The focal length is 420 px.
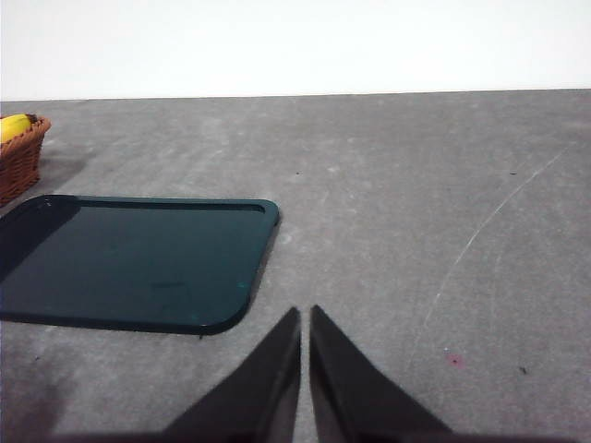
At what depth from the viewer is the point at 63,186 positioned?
469 mm

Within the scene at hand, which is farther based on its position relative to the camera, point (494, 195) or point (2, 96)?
point (2, 96)

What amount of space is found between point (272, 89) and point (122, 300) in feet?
1.625

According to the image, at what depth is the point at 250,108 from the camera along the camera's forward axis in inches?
26.30

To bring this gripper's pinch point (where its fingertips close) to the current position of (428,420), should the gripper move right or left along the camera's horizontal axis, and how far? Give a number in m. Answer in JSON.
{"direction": "right", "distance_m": 0.020}

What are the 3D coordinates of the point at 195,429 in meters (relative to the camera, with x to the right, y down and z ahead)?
(-0.017, 0.034, 0.067)

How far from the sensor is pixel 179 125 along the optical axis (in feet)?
2.034

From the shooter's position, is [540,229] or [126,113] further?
[126,113]

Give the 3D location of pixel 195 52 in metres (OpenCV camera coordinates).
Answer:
(-0.177, -0.277, 0.688)

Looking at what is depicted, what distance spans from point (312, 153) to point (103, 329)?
1.013ft

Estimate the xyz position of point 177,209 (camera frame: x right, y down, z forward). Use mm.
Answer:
(-123, -11, 410)

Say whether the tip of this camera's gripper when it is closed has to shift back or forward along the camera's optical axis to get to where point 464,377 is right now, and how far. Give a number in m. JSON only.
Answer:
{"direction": "forward", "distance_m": 0.114}

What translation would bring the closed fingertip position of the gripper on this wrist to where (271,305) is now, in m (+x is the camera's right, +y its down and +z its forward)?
(-0.024, 0.030, 0.171)

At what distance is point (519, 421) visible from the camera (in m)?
0.213

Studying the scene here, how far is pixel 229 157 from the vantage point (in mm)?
511

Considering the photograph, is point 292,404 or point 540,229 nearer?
point 292,404

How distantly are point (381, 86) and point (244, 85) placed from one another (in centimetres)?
22.9

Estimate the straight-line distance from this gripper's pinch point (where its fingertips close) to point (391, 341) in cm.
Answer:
15.6

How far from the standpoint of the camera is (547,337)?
25.7 centimetres

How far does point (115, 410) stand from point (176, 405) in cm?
3.4

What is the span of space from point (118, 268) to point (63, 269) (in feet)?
0.152

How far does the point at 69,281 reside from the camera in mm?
324

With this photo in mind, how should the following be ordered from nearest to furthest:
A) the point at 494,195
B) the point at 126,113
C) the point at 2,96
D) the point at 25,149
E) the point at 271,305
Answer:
1. the point at 271,305
2. the point at 494,195
3. the point at 25,149
4. the point at 126,113
5. the point at 2,96

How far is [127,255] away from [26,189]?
0.699 feet

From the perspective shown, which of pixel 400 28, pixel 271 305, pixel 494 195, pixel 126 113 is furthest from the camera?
pixel 126 113

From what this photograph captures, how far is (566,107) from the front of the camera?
1.917 feet

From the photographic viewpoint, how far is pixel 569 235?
340 millimetres
